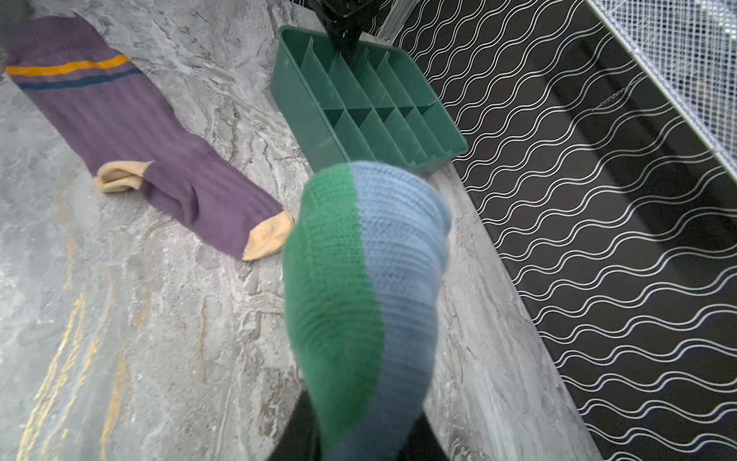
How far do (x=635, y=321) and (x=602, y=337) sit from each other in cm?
5.5

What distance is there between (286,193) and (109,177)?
0.17 metres

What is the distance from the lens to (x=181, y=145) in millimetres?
278

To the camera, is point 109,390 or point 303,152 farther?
point 303,152

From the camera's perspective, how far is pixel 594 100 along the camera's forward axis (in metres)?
0.45

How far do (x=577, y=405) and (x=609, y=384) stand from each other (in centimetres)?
7.5

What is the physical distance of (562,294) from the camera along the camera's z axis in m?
0.51

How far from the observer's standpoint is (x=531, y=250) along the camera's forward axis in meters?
0.54

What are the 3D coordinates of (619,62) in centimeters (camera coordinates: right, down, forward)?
(43.4, -24.7, 42.2)

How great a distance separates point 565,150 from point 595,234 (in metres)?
0.15

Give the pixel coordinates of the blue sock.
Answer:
(367, 279)

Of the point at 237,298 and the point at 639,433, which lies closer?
the point at 237,298

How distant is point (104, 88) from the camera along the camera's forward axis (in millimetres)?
262

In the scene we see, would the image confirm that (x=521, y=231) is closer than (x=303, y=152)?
No

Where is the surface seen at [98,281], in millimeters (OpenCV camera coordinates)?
(-209, 44, 209)

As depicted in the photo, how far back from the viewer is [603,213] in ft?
1.48

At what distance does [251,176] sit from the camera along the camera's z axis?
0.32 meters

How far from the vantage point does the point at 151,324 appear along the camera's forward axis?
0.21 m
